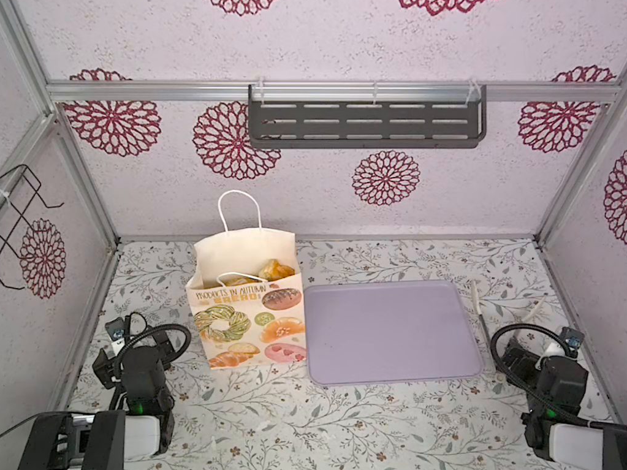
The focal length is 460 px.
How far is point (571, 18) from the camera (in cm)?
85.9
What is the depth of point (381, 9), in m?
0.842
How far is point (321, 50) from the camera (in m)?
0.901
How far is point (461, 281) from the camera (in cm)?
114.9
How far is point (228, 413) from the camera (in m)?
0.926
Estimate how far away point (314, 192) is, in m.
1.174
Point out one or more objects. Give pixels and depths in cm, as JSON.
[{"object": "printed white paper bag", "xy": [247, 298], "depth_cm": 83.0}, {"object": "knotted golden bun", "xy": [273, 271], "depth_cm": 90.0}]
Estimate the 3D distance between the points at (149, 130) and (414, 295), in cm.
72.7
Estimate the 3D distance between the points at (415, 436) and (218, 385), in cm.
41.8
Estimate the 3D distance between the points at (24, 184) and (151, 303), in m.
0.374
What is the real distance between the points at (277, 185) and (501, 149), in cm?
54.6
